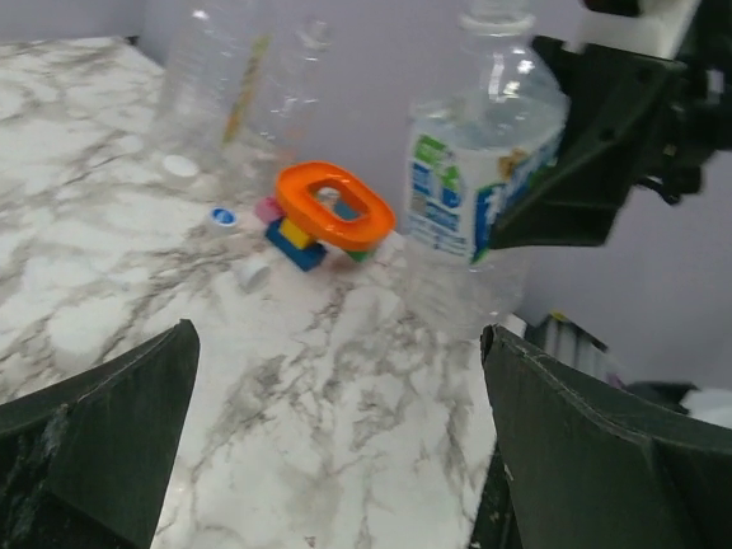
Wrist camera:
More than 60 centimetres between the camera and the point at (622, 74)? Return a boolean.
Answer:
False
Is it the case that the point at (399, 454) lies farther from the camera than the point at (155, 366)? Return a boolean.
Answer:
True
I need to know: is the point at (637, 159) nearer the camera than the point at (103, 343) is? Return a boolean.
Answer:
True
